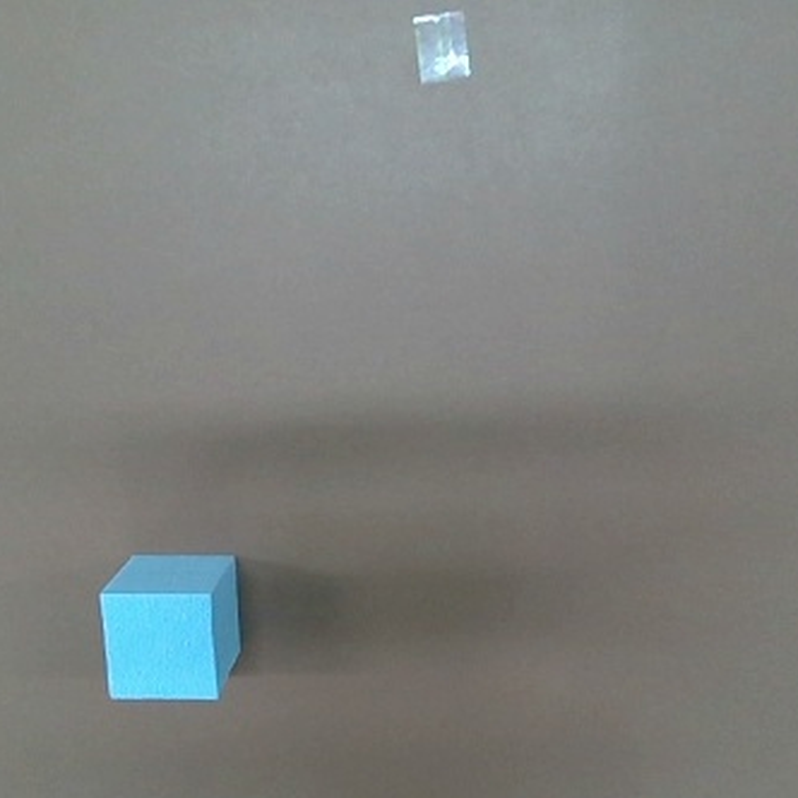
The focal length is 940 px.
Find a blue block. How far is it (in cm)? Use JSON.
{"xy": [171, 604], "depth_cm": 47.7}
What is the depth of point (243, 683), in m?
0.559
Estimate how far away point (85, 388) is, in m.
0.510
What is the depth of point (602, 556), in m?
0.525
